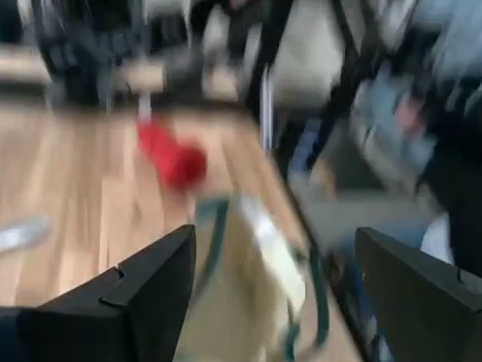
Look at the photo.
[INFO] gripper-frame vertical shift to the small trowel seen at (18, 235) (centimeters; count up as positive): -14.8
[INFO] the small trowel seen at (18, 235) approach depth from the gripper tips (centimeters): 28.3
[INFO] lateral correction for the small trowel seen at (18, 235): left
